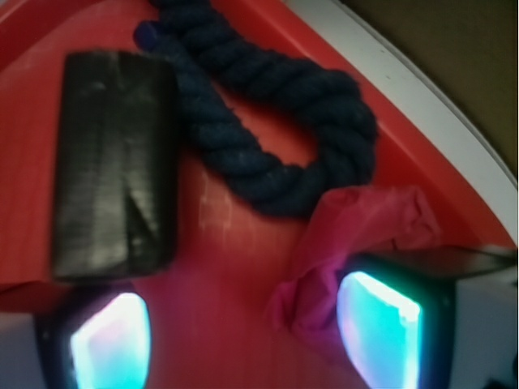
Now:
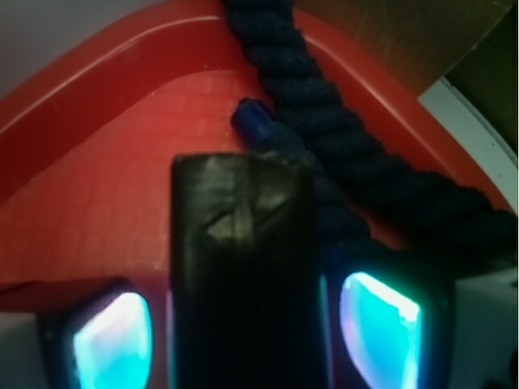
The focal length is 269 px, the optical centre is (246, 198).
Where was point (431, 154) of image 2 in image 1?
[289, 37]
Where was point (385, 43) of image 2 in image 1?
out of view
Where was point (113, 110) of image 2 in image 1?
[38, 33]
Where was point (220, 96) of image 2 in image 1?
[126, 16]
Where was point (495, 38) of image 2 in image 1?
out of view
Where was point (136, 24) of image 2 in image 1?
out of view
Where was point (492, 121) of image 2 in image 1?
[381, 31]
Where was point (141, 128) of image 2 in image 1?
[61, 45]
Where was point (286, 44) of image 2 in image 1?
out of view
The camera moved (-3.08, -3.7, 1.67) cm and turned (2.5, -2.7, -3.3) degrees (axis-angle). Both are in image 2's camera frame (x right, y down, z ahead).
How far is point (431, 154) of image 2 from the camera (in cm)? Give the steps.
In image 1: (289, 37)
Lens distortion: too large to triangulate
Estimated depth ≈ 7.3 cm
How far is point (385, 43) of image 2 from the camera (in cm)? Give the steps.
In image 1: out of view, so can't triangulate
Estimated depth ≈ 7.4 cm
